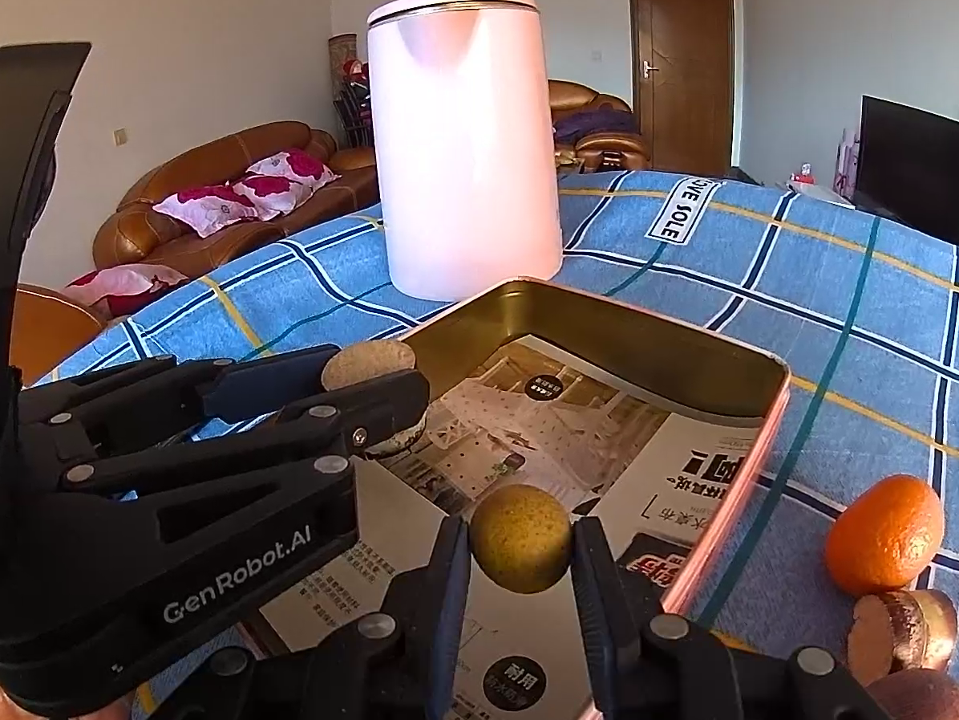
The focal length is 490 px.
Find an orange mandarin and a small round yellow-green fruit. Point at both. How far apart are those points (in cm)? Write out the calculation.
Orange mandarin: pixel (885, 532), depth ≈ 12.0 cm
Small round yellow-green fruit: pixel (522, 546), depth ≈ 10.7 cm
Offset across the image ≈ 11.6 cm
Depth offset = 12.0 - 10.7 = 1.3 cm
Straight-line distance = √(offset across the image² + depth offset²) = √(11.6² + 1.3²) = 11.7 cm
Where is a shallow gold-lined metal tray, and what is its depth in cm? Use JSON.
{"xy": [771, 365], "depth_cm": 18.1}
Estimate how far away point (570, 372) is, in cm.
25.3
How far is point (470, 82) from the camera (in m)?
0.25
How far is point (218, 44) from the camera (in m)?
2.19
